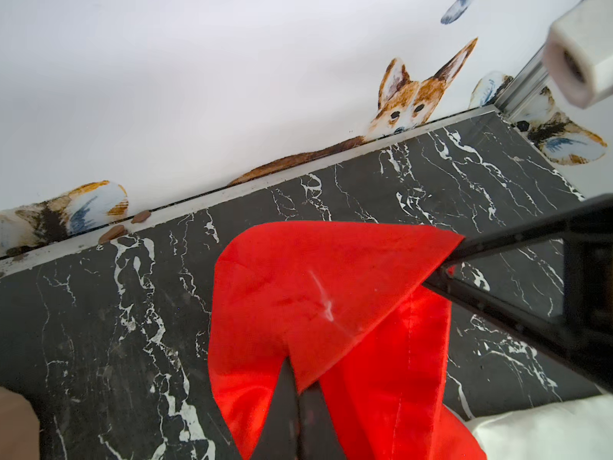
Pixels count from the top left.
Q: How far into the scene is the spot at pixel (363, 169), counting from the camera in mm?
A: 349 mm
Q: Range to the spot at pixel (247, 198) in mm?
A: 303 mm
Q: Compute the norm of the vector from the spot at pixel (81, 313) to the spot at pixel (131, 40). Measure in mm.
A: 216 mm
Q: how far the spot at pixel (284, 69) from the spot at pixel (442, 21)
Measure in mm.
A: 186 mm
Q: Can you tell how far the spot at pixel (284, 69) is from the camera in mm?
A: 230 mm
